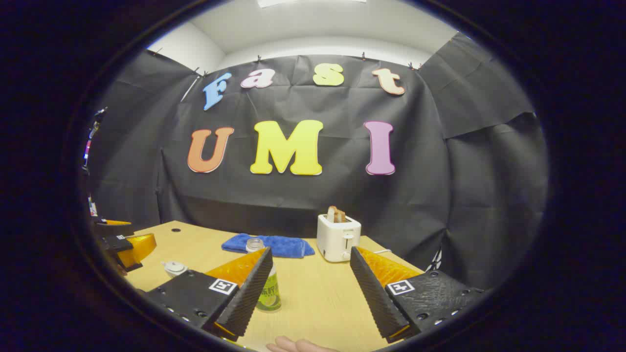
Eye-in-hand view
Relative to the camera, the spot at pixel (279,121) sits at a depth of 0.785 m.
The spot at pixel (332,111) is at a depth of 0.779 m.
Looking through the camera, the spot at pixel (424,253) is about 0.611 m away.
Seen from the camera, the spot at pixel (336,78) lies at a depth of 0.829 m.
The spot at pixel (401,244) is more remote from the camera than the spot at pixel (204,237) by 0.099 m.
In camera coordinates, the spot at pixel (238,160) has a depth of 0.755 m.
The 3D distance between the spot at pixel (401,244) and the spot at pixel (332,111) comes to 0.878 m.
